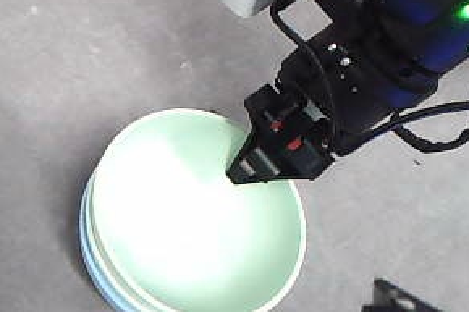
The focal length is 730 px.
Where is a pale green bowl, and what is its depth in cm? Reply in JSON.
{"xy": [207, 248], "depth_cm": 51.5}
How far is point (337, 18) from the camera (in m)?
0.386
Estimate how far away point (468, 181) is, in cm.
59.7
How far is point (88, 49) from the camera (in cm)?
60.3
